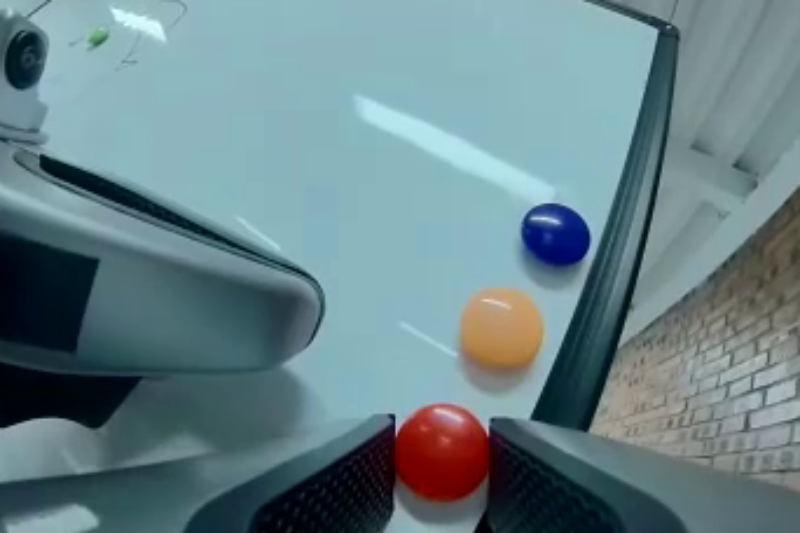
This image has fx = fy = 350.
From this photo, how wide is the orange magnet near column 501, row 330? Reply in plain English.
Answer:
Roughly 28 mm.
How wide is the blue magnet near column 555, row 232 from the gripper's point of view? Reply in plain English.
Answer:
About 28 mm.
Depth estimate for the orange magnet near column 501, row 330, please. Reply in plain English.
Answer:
It's roughly 119 mm from the lens.
